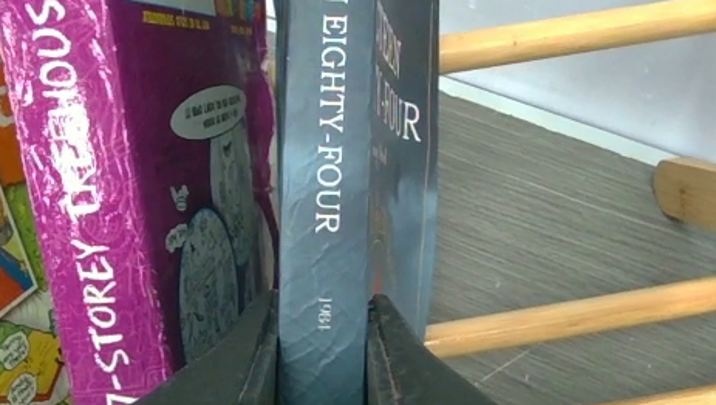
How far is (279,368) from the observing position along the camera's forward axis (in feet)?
0.356

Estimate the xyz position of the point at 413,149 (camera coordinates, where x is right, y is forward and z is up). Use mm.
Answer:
(13, 155, 12)

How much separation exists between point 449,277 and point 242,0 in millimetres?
181

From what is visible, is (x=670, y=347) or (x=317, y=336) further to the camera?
(x=670, y=347)

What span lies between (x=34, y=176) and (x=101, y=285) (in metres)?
0.025

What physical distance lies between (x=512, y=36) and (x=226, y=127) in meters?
0.123

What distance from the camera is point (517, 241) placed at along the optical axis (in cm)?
35.3

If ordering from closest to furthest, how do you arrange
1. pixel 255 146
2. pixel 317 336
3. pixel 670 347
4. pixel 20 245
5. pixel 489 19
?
pixel 317 336 → pixel 20 245 → pixel 255 146 → pixel 670 347 → pixel 489 19

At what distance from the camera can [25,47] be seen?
12.3cm

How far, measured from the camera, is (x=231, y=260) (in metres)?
0.189

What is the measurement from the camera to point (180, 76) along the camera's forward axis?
15.9 centimetres

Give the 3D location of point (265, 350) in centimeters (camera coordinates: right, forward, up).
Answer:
(-1.5, 10.8, -2.4)

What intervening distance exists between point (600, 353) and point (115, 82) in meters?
0.266

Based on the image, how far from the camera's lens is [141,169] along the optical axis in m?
0.132

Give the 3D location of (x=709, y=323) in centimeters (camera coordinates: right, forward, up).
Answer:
(16.7, 32.1, -5.8)

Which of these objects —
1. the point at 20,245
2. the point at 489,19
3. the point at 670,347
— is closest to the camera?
the point at 20,245

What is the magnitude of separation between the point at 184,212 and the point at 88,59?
44 millimetres

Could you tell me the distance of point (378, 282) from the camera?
126mm

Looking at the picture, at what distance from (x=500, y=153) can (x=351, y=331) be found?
29.0 centimetres

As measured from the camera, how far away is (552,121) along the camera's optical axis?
0.394 m

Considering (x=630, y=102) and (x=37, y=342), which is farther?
(x=630, y=102)

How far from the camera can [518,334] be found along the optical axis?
28.2cm

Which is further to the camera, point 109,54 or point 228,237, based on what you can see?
point 228,237
